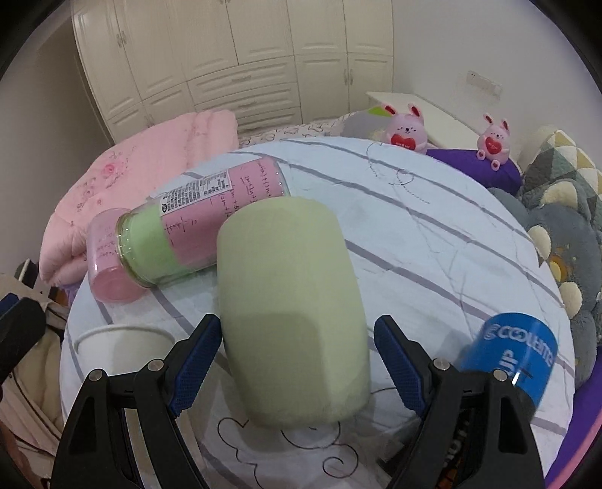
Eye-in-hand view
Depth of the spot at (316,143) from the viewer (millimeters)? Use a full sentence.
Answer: The camera is separated from the spot at (316,143) by 282 millimeters.
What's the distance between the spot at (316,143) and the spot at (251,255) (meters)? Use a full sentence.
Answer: The straight-line distance between the spot at (316,143) and the spot at (251,255) is 0.240 meters.
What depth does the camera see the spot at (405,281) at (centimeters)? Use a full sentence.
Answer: The camera sees the spot at (405,281) at a depth of 15.6 centimeters.
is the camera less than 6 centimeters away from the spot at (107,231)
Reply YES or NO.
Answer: NO
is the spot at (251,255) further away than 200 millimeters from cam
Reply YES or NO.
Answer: NO
